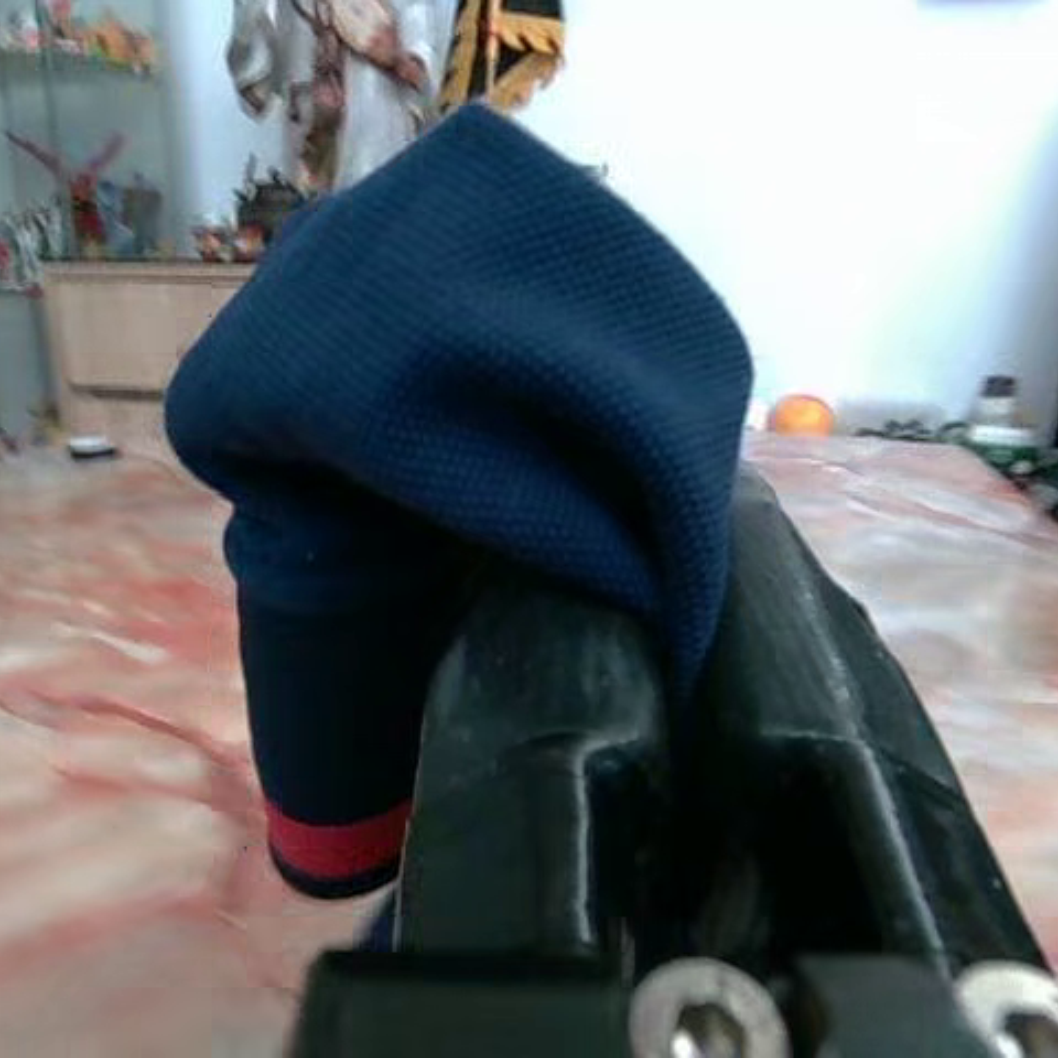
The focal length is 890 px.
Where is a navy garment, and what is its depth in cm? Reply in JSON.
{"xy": [472, 364], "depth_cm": 5.9}
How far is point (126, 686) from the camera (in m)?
0.370
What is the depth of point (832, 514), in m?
0.639
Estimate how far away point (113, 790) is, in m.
0.296
